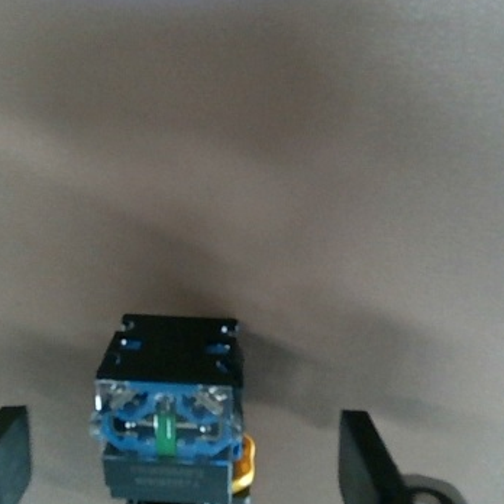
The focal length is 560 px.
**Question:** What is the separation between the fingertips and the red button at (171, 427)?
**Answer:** 2.8 centimetres

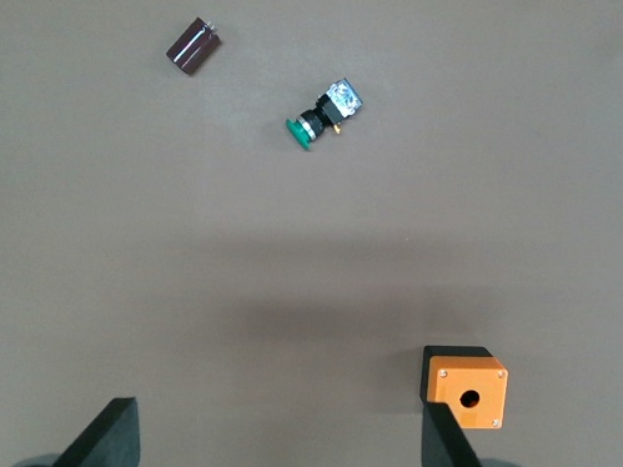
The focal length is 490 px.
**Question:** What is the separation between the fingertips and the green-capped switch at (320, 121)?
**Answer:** 38.9 centimetres

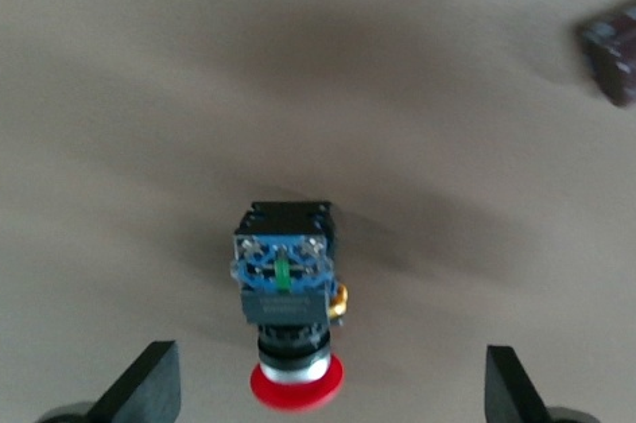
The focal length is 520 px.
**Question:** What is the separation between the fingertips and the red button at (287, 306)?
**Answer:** 3.9 centimetres

